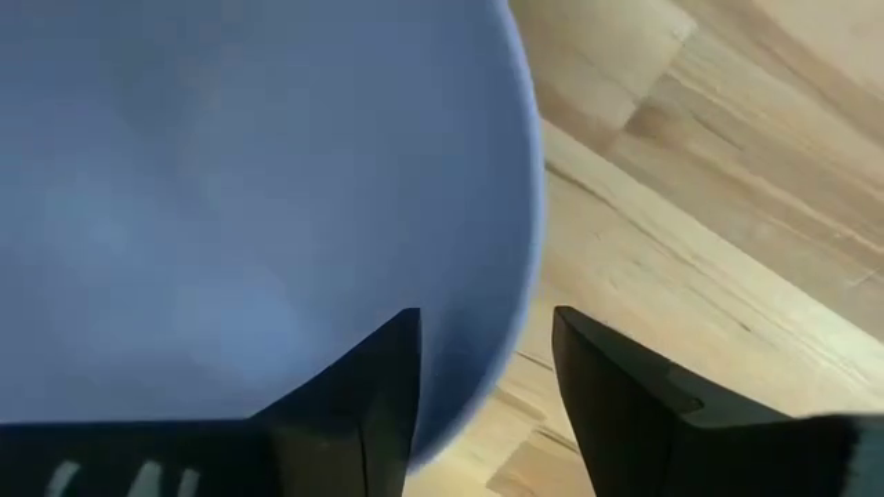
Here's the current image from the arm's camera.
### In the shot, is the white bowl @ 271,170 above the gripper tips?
Yes.

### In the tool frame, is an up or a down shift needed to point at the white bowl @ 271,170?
It's up.

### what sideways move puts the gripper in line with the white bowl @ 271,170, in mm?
Close to 73 mm left.

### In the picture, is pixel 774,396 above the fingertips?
No.

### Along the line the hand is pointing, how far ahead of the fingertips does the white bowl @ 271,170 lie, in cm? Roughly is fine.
The white bowl @ 271,170 is 6 cm ahead.

